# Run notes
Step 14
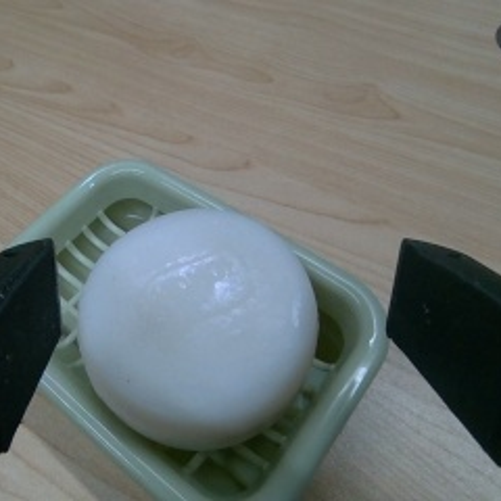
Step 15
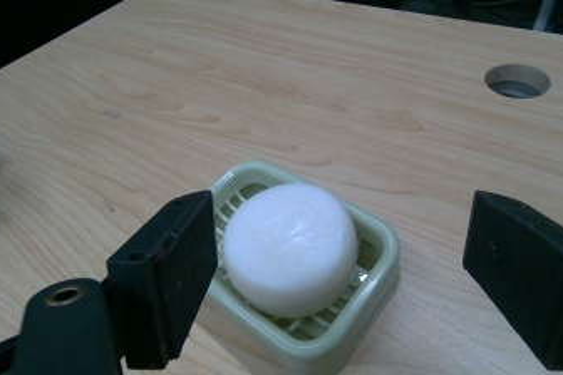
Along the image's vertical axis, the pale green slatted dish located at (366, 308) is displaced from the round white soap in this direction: down.
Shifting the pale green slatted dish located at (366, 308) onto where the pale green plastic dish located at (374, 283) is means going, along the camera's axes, 0.2 inches right, 0.4 inches up and 0.1 inches forward.
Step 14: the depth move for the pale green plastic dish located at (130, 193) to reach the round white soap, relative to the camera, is closer
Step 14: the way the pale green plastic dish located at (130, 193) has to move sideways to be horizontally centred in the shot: right.
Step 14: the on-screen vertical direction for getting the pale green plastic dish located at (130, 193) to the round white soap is down
